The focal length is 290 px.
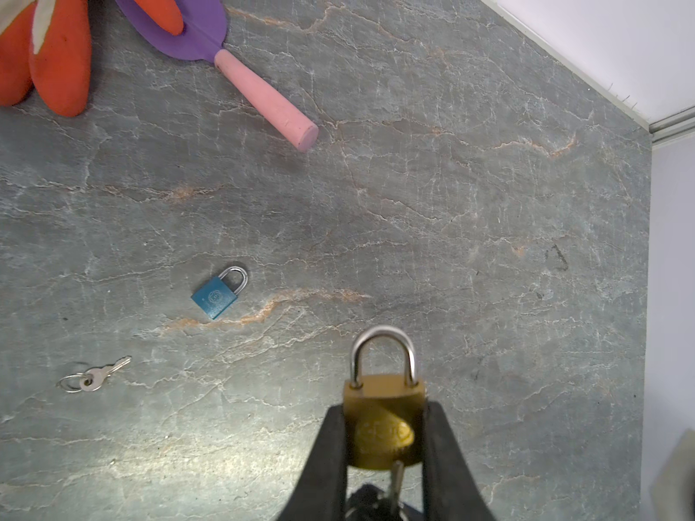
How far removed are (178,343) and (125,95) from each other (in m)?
0.19

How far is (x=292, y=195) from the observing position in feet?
0.94

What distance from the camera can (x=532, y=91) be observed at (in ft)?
1.31

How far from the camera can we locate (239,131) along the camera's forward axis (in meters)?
0.28

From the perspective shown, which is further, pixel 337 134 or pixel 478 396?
pixel 478 396

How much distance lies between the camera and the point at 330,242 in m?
0.29

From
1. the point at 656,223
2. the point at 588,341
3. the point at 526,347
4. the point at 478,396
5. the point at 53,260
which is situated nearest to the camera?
the point at 53,260

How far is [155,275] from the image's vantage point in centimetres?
24.9

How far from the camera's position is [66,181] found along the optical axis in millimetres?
238

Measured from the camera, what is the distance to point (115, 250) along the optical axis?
0.798 feet

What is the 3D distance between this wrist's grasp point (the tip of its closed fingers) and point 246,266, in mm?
204

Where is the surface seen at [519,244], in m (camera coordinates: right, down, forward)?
(0.230, -0.021, 0.369)

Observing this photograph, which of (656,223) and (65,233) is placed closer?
(65,233)

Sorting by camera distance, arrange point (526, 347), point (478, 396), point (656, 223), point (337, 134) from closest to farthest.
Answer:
1. point (337, 134)
2. point (478, 396)
3. point (526, 347)
4. point (656, 223)

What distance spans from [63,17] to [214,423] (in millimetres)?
298

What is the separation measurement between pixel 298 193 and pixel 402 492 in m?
0.26

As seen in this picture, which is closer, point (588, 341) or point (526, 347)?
point (526, 347)

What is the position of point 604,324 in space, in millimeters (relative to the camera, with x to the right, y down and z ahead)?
(395, 91, 410)

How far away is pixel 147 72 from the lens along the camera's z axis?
0.26 m

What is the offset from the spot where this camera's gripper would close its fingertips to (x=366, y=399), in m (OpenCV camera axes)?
(-0.003, -0.012, -0.008)

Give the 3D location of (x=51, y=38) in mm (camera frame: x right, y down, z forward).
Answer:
(-200, -142, 222)

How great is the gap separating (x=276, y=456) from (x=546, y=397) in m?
0.34

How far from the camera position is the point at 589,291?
405mm

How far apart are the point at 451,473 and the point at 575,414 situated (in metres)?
0.46

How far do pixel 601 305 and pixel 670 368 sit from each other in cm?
16.0

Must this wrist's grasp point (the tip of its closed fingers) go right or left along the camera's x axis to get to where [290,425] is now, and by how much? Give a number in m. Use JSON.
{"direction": "left", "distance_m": 0.058}

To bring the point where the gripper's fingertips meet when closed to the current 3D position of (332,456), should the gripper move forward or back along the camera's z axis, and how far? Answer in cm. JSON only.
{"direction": "back", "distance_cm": 2.2}
